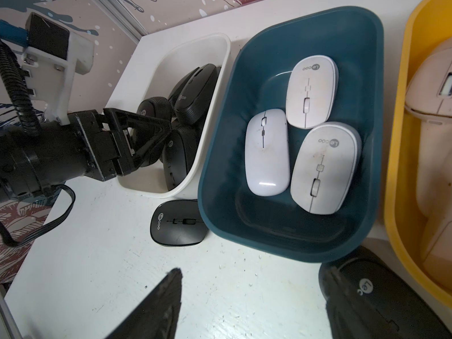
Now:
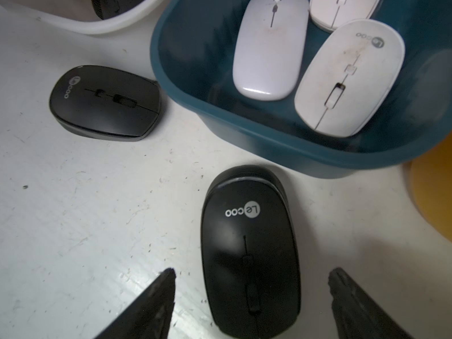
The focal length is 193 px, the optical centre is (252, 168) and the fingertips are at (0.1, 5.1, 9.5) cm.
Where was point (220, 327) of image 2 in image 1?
out of view
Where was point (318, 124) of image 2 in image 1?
[310, 208]
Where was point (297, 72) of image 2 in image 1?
[288, 172]
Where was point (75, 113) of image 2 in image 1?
[164, 237]
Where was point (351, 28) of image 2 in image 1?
[314, 135]
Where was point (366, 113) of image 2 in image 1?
[340, 194]
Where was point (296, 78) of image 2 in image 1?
[289, 175]
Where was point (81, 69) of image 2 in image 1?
[162, 207]
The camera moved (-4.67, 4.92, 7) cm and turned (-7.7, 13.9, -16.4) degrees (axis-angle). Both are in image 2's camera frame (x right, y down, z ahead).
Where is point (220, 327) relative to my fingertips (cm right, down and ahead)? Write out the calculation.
In image 1: out of view, so can't triangulate
Depth ≈ 11.1 cm
Right of the camera ≈ -1.9 cm
Down from the camera ≈ 8.6 cm
Offset = (right, down, depth) - fingertips = (-1.9, 8.6, 11.1) - (0.1, 5.1, 9.5) = (-2.0, 3.5, 1.6) cm
Would the fingertips close on that exact spot? no
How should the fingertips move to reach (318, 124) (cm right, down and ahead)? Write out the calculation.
In image 1: (310, 208)
Lens distortion: small
Corrected for the turn = (310, 208) rotated by (7.7, -13.9, 16.4) degrees = (252, 188)
Parallax in x = 252 - 318 = -66 px
Pixels from centre = 252 - 252 = 0 px
Depth = (focal length · move right - pixels from centre · move ahead) / parallax = (193 · (-4.67) - 0 · 7) / (-66) = (-901.31 - 0) / (-66) = -901.31 / (-66) = 13.7 cm
Right of the camera ≈ 4.7 cm
Down from the camera ≈ -2.9 cm
Offset = (right, down, depth) - fingertips = (4.7, -2.9, 13.7) - (0.1, 5.1, 9.5) = (4.6, -8.0, 4.2) cm
Would the fingertips close on that exact spot? no
